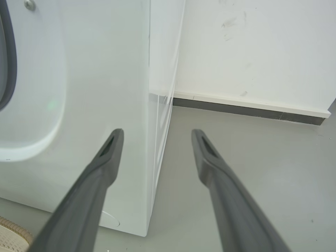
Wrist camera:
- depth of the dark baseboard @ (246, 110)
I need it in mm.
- Roughly 823 mm.
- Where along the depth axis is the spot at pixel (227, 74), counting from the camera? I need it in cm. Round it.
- Roughly 74 cm from the viewpoint.
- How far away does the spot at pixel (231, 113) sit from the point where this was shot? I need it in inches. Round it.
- Somewhere near 33 in.
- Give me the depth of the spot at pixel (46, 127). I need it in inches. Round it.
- It's about 8 in away.
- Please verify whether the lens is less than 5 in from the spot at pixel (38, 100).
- No.
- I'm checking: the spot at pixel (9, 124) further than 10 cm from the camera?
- Yes.
